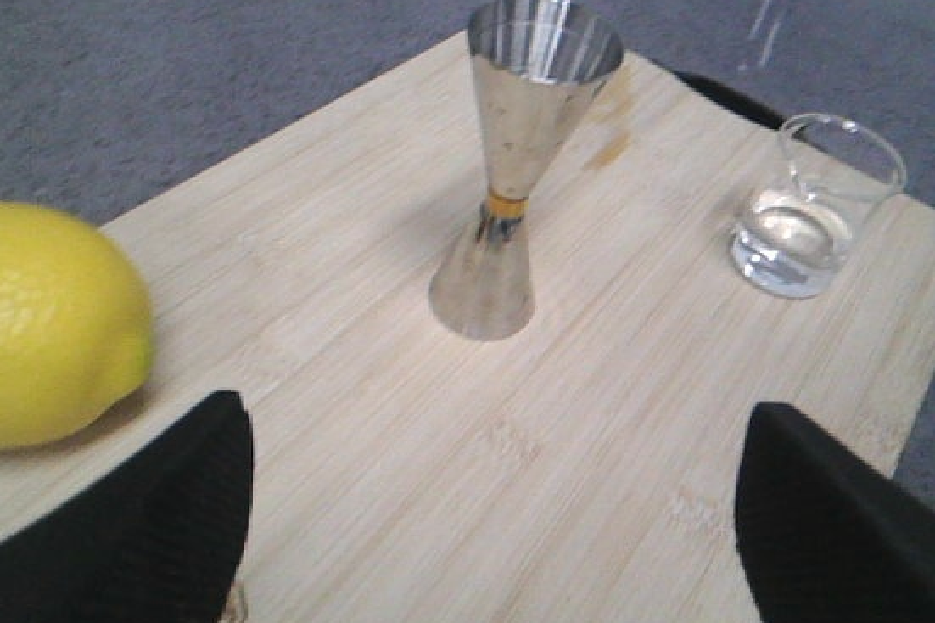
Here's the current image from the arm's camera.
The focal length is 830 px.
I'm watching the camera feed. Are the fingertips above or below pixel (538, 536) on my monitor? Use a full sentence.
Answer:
The fingertips appear above pixel (538, 536) in the 2D image.
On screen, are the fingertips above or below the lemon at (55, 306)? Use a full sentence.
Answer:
The fingertips appear below the lemon at (55, 306) in the image.
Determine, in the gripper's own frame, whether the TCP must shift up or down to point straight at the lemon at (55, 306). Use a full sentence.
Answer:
To aim directly at the lemon at (55, 306), the end effector must shift, in its own frame, down.
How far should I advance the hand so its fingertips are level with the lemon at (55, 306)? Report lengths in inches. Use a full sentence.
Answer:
In the pointing direction, the distance still to close between the jaws and the lemon at (55, 306) is 3.9 inches.
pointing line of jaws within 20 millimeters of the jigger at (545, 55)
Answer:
nope
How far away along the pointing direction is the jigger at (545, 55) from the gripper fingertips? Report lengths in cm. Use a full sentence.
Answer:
The forward distance from the fingertips along the tool axis to the jigger at (545, 55) is 16.4 centimeters.
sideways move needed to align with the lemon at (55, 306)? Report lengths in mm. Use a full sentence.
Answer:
Measured left/right from the fingertips, the lemon at (55, 306) sits 113 millimeters to the left.
